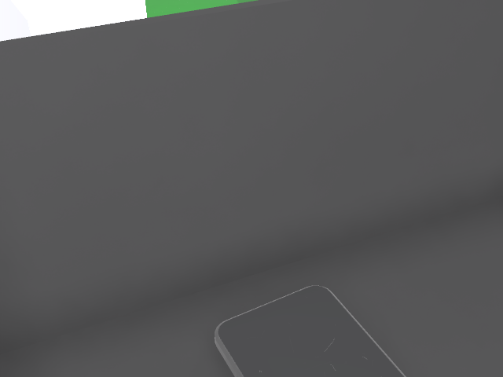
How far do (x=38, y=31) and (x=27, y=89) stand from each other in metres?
1.307

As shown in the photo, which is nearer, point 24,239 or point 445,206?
point 24,239

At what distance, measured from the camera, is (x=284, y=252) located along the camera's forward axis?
1.210 feet

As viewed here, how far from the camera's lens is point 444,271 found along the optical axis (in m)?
0.370

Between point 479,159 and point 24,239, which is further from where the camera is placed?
point 479,159

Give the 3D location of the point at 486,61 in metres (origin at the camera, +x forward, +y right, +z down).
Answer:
(0.348, 0.136, -0.073)

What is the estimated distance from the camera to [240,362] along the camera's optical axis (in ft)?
1.008

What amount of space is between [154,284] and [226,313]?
44 mm

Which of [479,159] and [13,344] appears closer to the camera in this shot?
[13,344]

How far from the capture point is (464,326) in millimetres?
336

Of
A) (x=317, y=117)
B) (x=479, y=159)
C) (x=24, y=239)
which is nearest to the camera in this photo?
(x=24, y=239)

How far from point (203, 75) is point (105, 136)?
53 mm

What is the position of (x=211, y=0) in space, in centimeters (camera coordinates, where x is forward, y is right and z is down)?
(307.4, -20.2, -95.8)

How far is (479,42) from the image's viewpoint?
1.107 ft

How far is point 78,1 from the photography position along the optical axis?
1371 mm

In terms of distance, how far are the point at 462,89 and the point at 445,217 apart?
97 mm

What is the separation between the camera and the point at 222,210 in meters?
0.329

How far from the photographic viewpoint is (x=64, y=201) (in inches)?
11.26

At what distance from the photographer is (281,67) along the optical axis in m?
0.294

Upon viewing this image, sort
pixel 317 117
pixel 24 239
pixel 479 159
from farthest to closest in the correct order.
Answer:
pixel 479 159, pixel 317 117, pixel 24 239

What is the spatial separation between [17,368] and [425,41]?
27.5 cm

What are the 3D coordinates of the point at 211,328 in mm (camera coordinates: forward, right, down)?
(336, -22, 78)
